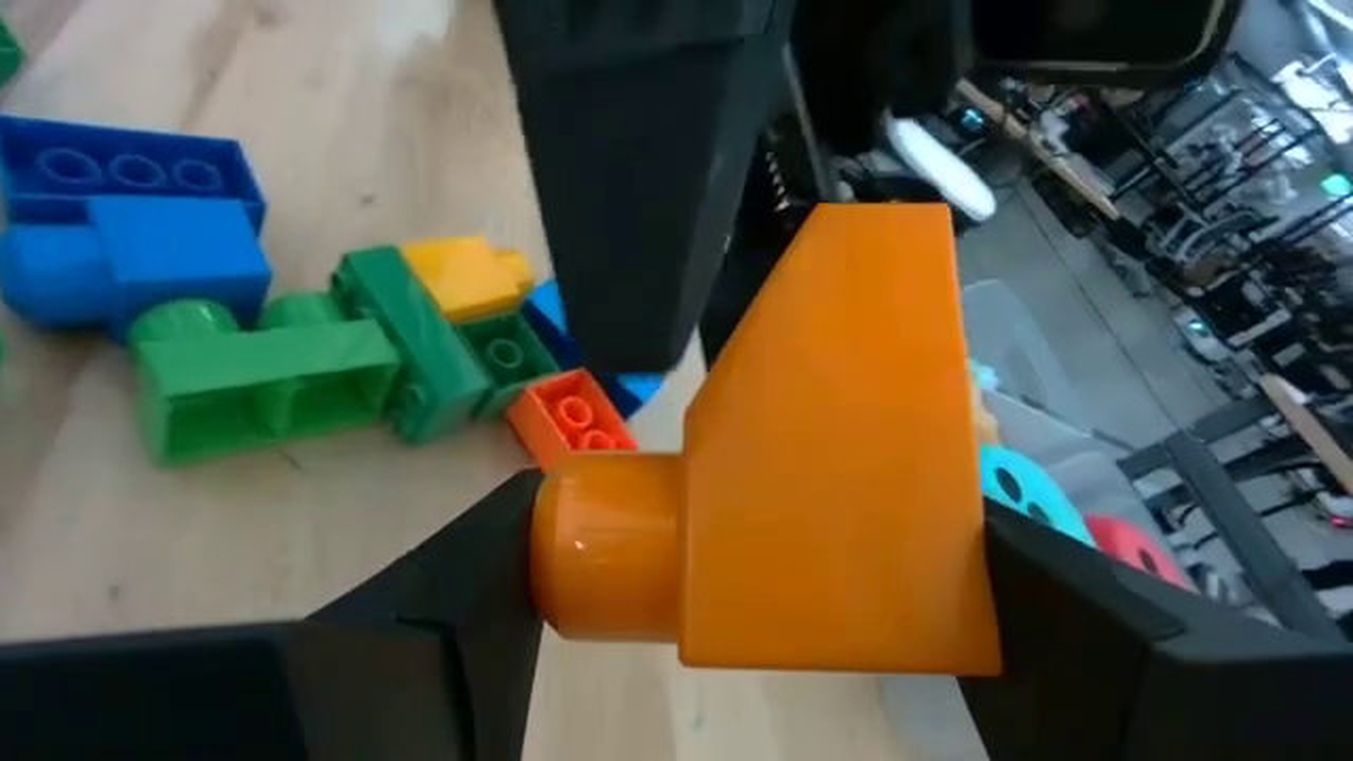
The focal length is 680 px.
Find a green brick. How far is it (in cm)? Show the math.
Position in the image: (377, 288)
Edge pixels: (371, 250), (452, 427)
Size in the image = sqrt((452 - 371)^2 + (427 - 250)^2) = 195 px
True size ≈ 6.6 cm
Distance = focal length * true size / size in the image = 680 * 6.6 / 195 = 23.0 cm
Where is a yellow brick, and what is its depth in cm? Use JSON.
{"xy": [472, 273], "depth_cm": 25.4}
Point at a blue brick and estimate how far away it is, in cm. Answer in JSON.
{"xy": [68, 161], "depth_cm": 19.8}
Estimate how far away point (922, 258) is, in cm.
9.2
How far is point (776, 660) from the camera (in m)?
0.076
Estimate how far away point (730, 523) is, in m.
0.081
